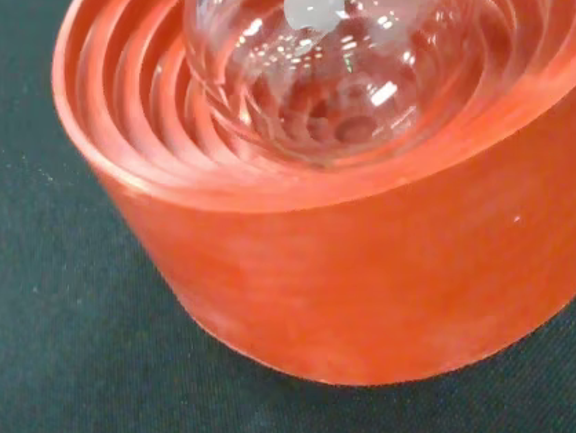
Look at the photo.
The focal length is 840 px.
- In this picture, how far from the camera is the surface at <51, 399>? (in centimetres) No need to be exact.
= 16
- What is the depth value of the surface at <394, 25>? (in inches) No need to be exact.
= 5
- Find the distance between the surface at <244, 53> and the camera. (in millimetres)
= 139
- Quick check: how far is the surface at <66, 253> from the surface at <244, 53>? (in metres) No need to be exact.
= 0.07
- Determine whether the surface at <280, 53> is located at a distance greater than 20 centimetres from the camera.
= no
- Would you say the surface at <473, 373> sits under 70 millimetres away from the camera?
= no
